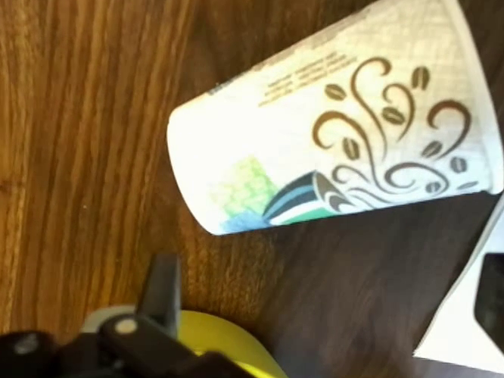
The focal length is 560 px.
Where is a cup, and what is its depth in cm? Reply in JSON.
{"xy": [339, 120], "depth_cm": 19.1}
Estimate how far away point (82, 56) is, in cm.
25.8
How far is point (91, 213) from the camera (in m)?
0.302
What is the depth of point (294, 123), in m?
0.196
